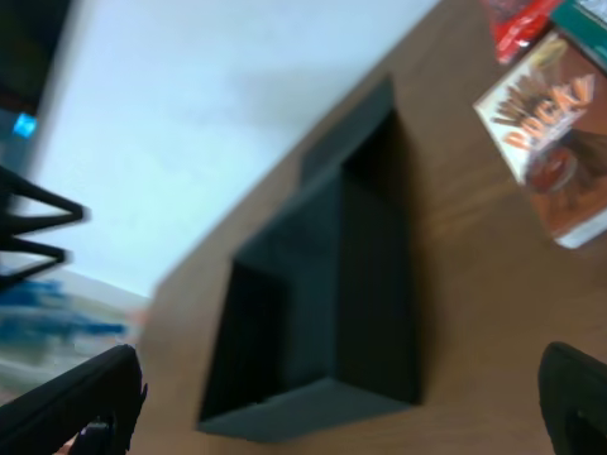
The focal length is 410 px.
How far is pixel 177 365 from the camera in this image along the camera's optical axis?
2.345 ft

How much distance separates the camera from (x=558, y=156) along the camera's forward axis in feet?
0.77

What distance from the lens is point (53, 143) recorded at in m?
0.77

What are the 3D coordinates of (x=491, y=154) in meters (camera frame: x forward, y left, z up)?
(0.317, -0.150, 0.058)

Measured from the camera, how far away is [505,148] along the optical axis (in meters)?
0.27

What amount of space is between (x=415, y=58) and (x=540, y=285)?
0.34 m

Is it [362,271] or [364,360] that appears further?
[362,271]

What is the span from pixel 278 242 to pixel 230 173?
1.242 feet

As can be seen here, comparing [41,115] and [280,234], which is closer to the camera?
[280,234]

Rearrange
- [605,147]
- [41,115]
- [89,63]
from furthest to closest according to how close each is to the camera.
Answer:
[41,115] > [89,63] > [605,147]

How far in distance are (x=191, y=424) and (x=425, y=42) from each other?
22.90 inches

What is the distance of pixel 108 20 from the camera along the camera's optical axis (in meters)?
0.59

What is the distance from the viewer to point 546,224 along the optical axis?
0.23m

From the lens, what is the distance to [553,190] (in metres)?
0.23

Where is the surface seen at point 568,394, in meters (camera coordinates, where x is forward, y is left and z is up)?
(0.077, -0.053, -0.033)

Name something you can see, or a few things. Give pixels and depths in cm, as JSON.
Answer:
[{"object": "container", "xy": [350, 291], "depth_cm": 28.4}]

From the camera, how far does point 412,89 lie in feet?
1.51

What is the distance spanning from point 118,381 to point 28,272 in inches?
15.34
